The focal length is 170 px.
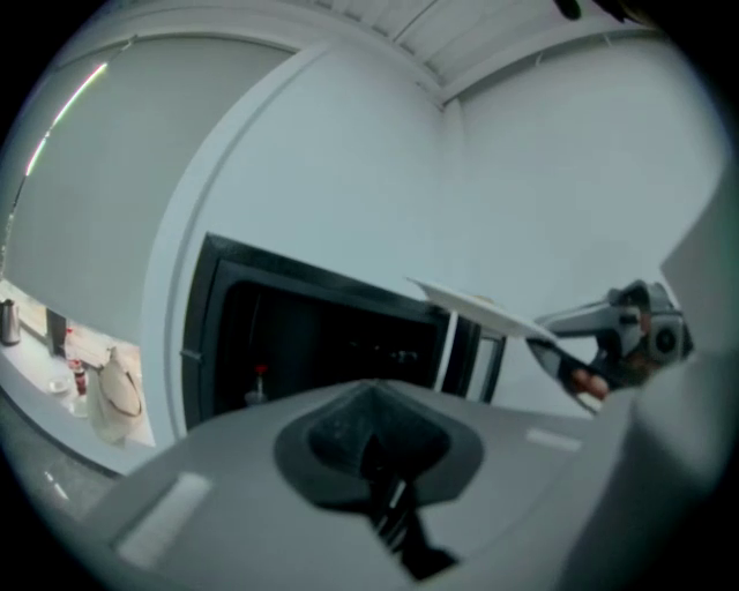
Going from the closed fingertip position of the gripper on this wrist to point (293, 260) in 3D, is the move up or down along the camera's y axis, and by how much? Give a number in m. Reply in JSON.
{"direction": "up", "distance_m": 0.086}

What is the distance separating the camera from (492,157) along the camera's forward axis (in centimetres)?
65.2

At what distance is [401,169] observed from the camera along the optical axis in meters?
0.674

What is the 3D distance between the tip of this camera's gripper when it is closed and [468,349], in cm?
22.2

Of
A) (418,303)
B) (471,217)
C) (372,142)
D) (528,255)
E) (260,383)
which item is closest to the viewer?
(418,303)

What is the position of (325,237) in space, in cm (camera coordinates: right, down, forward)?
(-14.9, -18.7, 53.2)

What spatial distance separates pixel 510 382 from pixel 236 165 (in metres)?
1.137

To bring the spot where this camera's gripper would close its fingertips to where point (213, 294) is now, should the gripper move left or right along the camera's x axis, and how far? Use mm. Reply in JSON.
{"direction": "left", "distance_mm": 138}

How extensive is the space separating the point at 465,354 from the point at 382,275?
43.0 centimetres

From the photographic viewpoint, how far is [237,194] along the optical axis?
0.395 metres

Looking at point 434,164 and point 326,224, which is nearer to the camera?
point 326,224

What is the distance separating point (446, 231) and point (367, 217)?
0.437m

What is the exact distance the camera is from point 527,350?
0.451 metres

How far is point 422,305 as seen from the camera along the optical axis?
24.9 cm

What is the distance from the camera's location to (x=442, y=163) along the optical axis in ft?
2.690

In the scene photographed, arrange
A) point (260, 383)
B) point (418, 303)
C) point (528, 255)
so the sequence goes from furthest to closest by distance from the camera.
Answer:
point (528, 255), point (260, 383), point (418, 303)

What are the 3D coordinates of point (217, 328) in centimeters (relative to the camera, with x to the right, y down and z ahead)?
(-13.0, 2.8, 11.7)

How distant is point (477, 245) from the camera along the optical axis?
0.669 metres

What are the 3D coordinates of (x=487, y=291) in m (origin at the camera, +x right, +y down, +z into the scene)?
(0.453, -0.015, 0.603)

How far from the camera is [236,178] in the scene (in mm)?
386

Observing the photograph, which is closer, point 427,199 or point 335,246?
point 335,246

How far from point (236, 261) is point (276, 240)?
0.400m

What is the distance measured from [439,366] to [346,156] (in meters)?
0.740

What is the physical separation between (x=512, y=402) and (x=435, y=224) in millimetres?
803

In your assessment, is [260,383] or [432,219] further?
[432,219]

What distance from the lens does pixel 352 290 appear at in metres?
0.185

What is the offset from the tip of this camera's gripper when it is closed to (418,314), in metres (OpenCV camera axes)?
(0.060, -0.026, 0.135)
